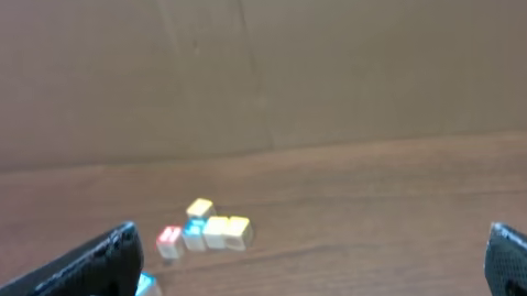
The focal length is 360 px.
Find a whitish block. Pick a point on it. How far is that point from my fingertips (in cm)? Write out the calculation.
Where the fingertips would meet: pixel (310, 244), depth ≈ 9.5 cm
Whitish block: pixel (218, 222), depth ≈ 51.1 cm
Ahead = object depth − fingertip depth = 51.1 − 9.5 = 41.6 cm
Right of the fingertips ≈ -13.3 cm
Down from the fingertips ≈ 12.3 cm
Total distance = √(ahead² + right² + down²) = √(41.6² + (-13.3)² + 12.3²) = 45.4 cm
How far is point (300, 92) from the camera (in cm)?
65.7
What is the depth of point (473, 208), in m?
0.503
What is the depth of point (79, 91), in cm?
70.1
